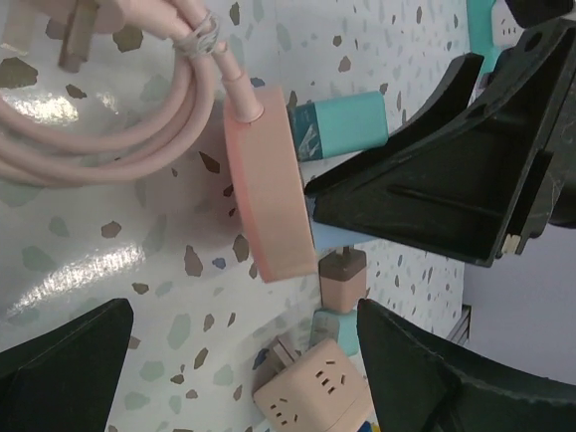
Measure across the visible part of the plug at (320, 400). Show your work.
Actual size ≈ 6.9 cm
Endpoints: (277, 431), (359, 374)
Size in pixels = sqrt((359 - 277)^2 + (431 - 374)^2) = 100 px
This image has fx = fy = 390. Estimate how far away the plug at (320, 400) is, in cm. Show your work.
Distance from the camera = focal length * actual size / size in pixels = 390 * 6.9 / 100 = 26.9 cm
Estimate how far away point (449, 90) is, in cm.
21.7
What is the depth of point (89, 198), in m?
0.176
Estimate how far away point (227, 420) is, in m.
0.269
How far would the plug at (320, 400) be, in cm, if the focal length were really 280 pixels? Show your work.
Distance from the camera = focal length * actual size / size in pixels = 280 * 6.9 / 100 = 19.3 cm
